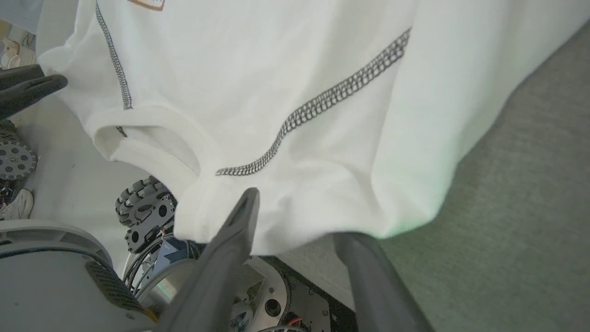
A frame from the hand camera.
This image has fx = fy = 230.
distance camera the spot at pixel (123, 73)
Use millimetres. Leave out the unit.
209

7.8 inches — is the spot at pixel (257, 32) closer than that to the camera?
yep

